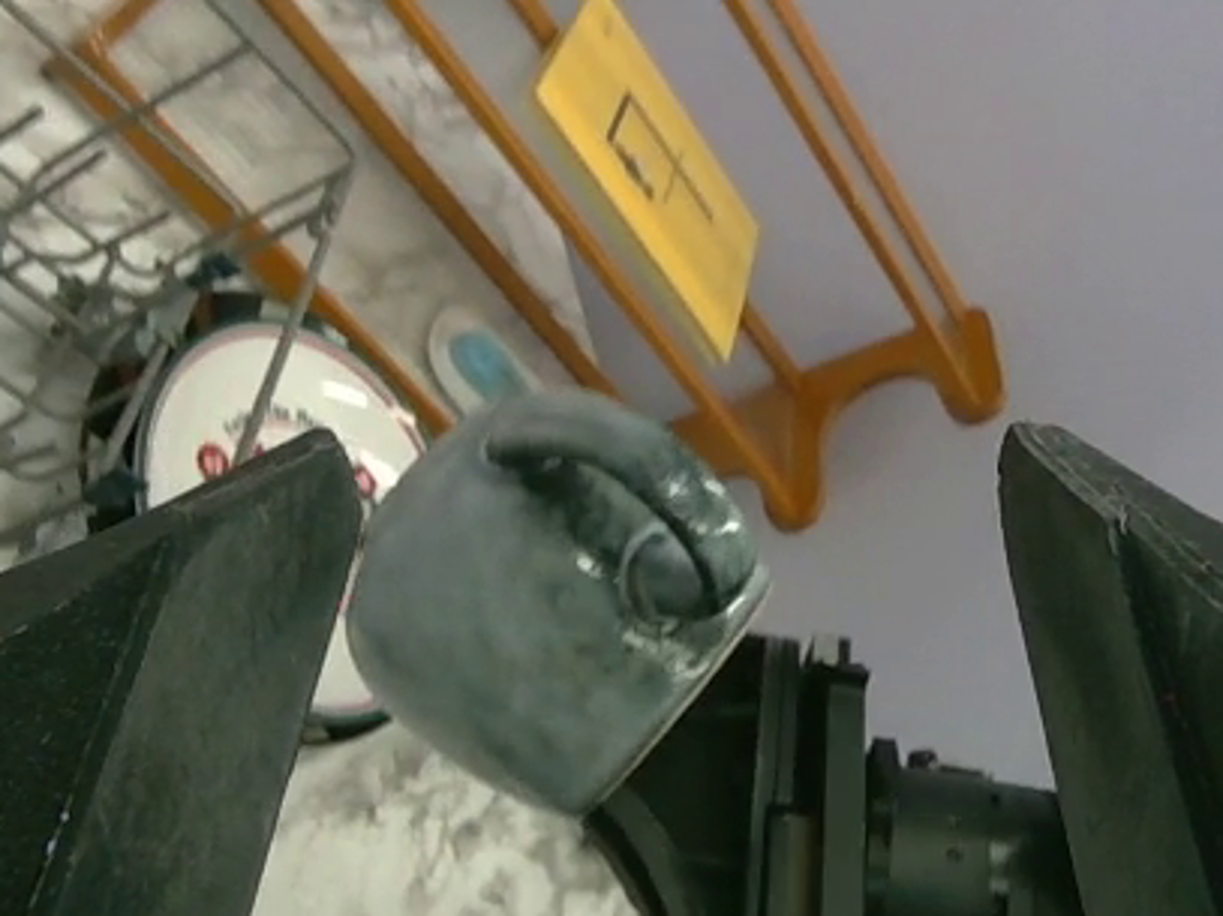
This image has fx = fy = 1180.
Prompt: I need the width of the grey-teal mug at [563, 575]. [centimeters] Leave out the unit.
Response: 8.5

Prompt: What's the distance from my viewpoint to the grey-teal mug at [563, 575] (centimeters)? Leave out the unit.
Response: 26.2

